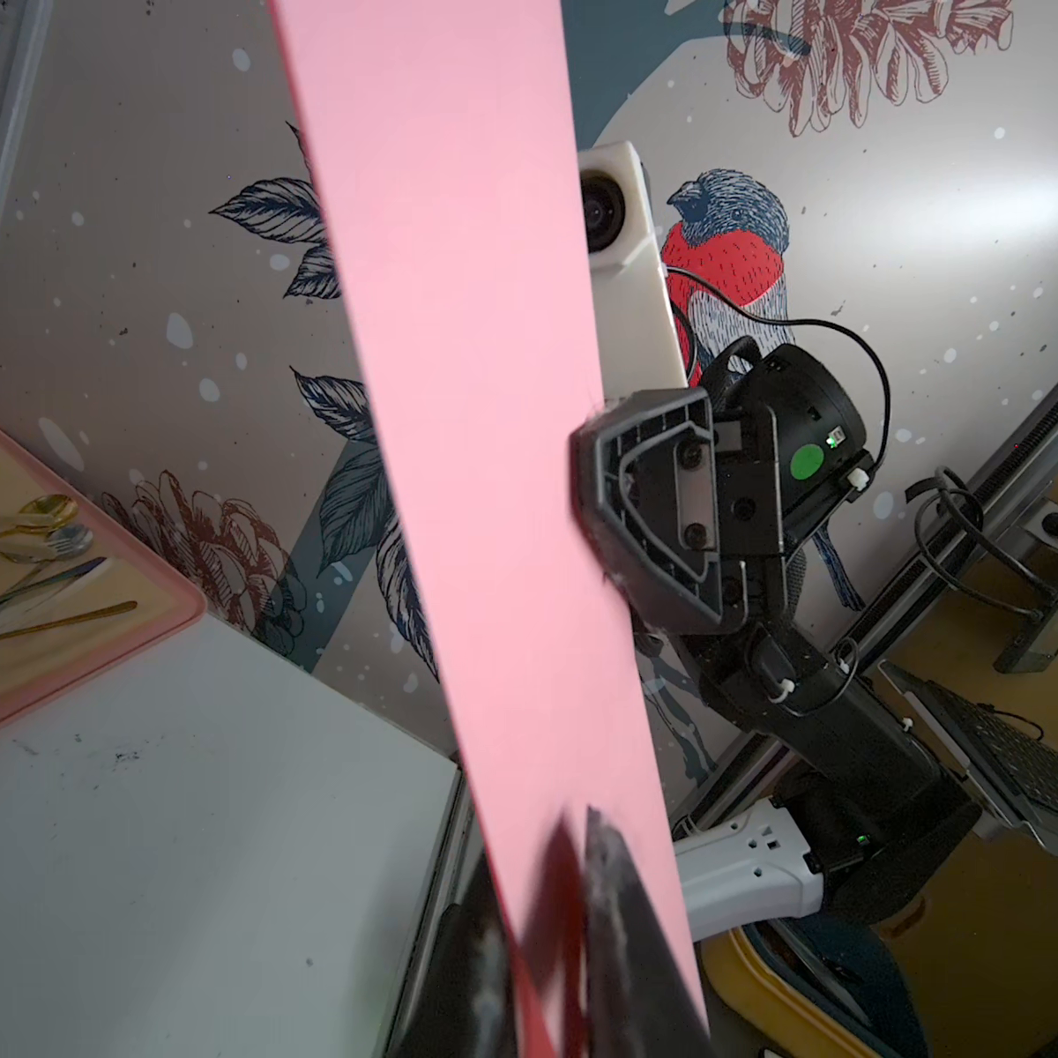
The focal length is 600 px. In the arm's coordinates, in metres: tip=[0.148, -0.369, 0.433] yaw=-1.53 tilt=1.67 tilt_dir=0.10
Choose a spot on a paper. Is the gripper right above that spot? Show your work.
Paper: pixel (432, 93)
Where the gripper would land: (549, 853)
Offset right in the image ≈ -0.062 m
Offset up in the image ≈ 0.005 m
Image right, in the arm's axes = (cos(yaw), sin(yaw)) = (cos(-1.53), sin(-1.53)) = (0.041, -0.999)
Image up, in the arm's axes = (-sin(yaw), cos(yaw)) = (0.999, 0.041)
Move = offset right × image right + offset up × image up = -0.062 × (0.041, -0.999) + 0.005 × (0.999, 0.041) = (0.002, 0.062) m
Target = tip + move = (0.148, -0.369) + (0.002, 0.062) = (0.150, -0.307) m
Distance to move = √(0.002² + 0.062²) = 0.062 m
Lined up (within 0.02 m)? 0.062 ≥ 0.02, so no
